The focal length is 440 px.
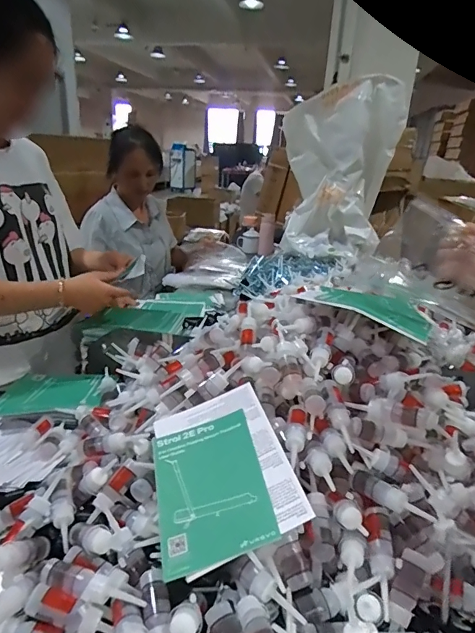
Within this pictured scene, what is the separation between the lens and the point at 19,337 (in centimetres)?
91.1

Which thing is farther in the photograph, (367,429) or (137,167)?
(137,167)

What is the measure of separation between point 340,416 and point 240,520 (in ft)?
0.62

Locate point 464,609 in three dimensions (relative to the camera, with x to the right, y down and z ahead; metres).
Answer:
(0.229, 0.295, 0.439)

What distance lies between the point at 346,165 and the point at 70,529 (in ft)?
4.62

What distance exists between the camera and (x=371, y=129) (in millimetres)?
1508

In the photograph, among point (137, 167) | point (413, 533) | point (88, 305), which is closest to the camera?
point (413, 533)

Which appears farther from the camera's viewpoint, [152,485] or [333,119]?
[333,119]

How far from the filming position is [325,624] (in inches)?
16.61

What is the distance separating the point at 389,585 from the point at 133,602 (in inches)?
10.23

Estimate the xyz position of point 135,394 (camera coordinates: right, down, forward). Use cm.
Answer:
(-16.6, 12.6, 70.5)

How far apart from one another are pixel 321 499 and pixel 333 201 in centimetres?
124.3

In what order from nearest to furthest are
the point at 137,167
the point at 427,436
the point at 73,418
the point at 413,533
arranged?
the point at 413,533 < the point at 427,436 < the point at 73,418 < the point at 137,167

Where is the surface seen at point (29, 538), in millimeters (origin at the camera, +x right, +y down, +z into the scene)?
(-240, 257, 505)

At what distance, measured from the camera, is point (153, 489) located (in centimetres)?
53.5

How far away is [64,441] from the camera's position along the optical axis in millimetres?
678

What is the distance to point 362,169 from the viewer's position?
61.37 inches

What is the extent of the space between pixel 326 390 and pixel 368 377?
0.08m

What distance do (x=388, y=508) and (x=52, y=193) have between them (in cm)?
93.6

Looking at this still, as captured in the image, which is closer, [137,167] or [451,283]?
[451,283]

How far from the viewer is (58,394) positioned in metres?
0.82

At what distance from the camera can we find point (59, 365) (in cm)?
103.3

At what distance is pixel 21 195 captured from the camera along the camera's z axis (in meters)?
0.92
